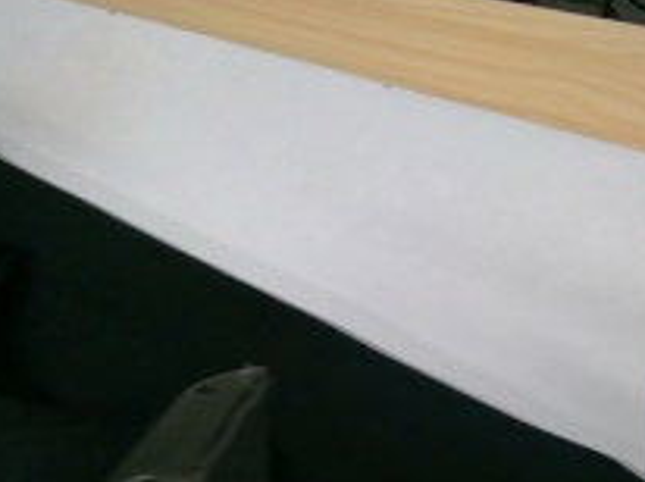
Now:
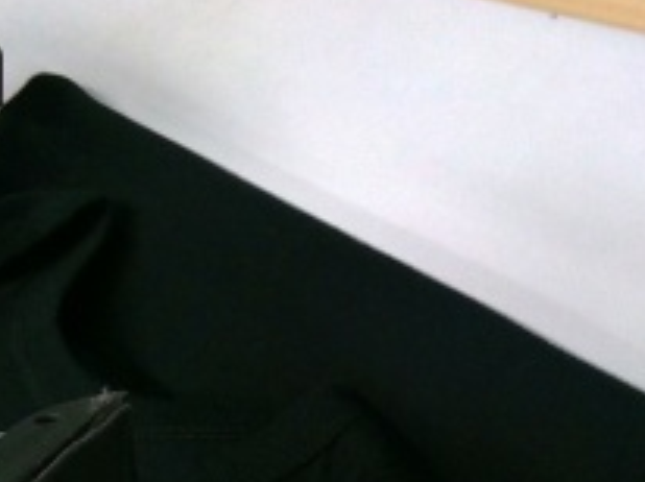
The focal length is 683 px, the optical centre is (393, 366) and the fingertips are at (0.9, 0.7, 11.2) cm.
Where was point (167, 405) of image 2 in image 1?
[62, 410]
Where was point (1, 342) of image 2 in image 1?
out of view
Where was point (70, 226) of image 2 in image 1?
out of view
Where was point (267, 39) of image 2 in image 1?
[150, 99]
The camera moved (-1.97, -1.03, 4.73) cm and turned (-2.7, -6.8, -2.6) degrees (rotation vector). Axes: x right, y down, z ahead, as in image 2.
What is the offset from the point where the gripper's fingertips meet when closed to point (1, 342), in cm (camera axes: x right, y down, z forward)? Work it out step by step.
Same point in image 1: out of view, so can't triangulate
Depth: about 21.7 cm
Right of the camera: about -12.6 cm
Down from the camera: about -0.7 cm
Offset = (right, down, depth) - fingertips = (-12.6, -0.7, 21.7) - (0.9, 0.7, 11.2) = (-13.5, -1.4, 10.5) cm
Between the fingers? no
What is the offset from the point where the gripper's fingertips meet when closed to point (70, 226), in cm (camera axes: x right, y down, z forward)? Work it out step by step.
Same point in image 1: out of view, so can't triangulate
Depth: about 24.1 cm
Right of the camera = (x - centre x) * depth / focal length = (70 - 393) * 24.1 / 683 = -11.4 cm
Down from the camera = (y - centre y) * depth / focal length = (226 - 366) * 24.1 / 683 = -4.9 cm
Offset = (right, down, depth) - fingertips = (-11.4, -4.9, 24.1) - (0.9, 0.7, 11.2) = (-12.3, -5.6, 12.9) cm
Between the fingers? no
